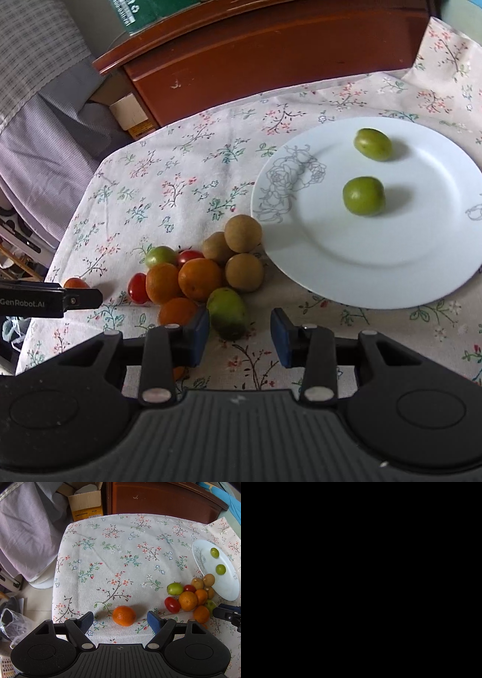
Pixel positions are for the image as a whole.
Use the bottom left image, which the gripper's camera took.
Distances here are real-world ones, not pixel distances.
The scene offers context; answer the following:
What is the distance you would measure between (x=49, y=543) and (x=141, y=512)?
0.358 m

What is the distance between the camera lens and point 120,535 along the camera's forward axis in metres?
0.257

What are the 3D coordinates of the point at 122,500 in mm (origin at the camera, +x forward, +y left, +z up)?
(249, -5, 239)

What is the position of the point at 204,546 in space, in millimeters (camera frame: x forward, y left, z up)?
(261, -258, 121)

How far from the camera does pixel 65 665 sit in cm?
4.1

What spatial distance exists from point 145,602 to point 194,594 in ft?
0.294

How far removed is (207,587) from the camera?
0.595ft

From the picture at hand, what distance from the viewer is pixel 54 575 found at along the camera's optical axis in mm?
203

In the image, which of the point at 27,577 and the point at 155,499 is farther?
the point at 27,577

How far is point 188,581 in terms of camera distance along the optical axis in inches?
8.20

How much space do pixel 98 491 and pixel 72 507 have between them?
11.8 cm

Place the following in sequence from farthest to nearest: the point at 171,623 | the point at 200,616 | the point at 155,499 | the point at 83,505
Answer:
the point at 83,505 → the point at 155,499 → the point at 200,616 → the point at 171,623

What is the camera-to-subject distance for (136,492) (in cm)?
22.5

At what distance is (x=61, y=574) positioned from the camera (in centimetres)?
19.7

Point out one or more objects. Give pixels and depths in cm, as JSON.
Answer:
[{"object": "lone orange", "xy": [124, 615], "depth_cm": 14.5}, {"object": "tabletop", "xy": [120, 557], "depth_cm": 22.6}]

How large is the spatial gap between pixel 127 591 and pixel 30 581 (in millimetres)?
577

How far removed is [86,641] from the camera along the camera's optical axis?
66mm

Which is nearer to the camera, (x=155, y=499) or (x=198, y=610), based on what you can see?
(x=198, y=610)
